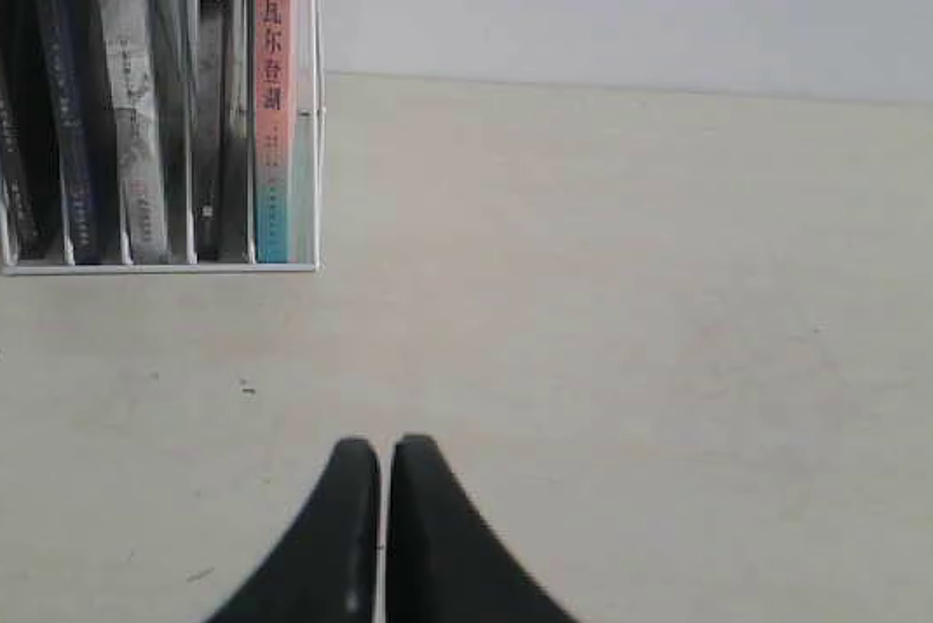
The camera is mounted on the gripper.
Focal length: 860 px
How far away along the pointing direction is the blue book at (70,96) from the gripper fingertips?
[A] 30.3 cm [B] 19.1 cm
[A]
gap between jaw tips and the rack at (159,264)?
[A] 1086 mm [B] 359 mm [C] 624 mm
[B]
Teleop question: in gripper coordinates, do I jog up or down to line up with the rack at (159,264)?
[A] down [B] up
[A]
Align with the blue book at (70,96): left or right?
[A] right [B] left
[B]
